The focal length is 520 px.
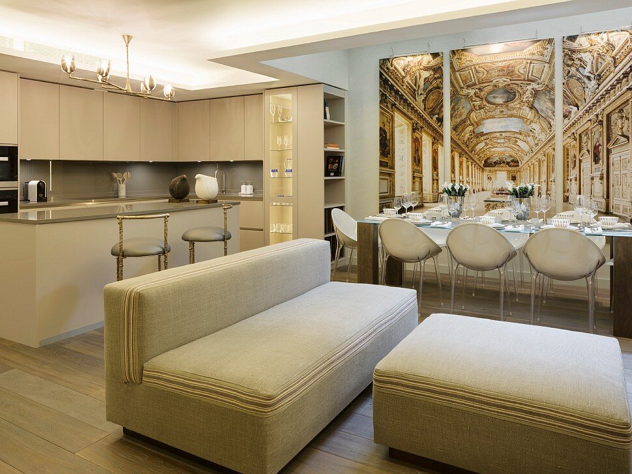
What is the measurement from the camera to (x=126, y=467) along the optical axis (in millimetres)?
2147

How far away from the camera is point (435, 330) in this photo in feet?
8.68

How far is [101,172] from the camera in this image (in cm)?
733

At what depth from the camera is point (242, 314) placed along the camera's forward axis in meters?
2.79

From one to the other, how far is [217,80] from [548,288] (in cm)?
491

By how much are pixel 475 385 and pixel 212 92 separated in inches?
236

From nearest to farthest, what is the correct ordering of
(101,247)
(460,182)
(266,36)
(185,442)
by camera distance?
(185,442) < (101,247) < (266,36) < (460,182)

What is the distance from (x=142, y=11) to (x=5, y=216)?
2.06 m

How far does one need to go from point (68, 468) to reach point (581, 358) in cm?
220

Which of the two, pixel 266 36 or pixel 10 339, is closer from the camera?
pixel 10 339

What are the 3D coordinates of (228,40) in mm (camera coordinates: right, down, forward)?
(-916, -2047, 5401)

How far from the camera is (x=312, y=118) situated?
253 inches

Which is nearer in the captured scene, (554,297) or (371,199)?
(554,297)

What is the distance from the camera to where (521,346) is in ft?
7.89

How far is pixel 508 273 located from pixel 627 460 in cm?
441

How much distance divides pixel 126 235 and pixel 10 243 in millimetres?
866

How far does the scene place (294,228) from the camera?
670cm

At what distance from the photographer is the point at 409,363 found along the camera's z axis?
2211 millimetres

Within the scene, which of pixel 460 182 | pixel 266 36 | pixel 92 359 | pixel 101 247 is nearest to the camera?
pixel 92 359

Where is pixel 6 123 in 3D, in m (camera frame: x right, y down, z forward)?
(-3.22, -1.18, 5.35)

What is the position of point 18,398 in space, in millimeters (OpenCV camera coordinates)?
(-1610, 872, 2786)

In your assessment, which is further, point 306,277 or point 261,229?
point 261,229

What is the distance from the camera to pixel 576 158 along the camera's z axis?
5665 millimetres
